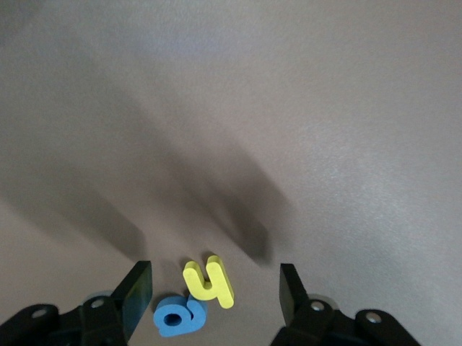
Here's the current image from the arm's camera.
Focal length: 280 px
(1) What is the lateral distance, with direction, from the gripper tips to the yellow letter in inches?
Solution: 0.3 inches to the left
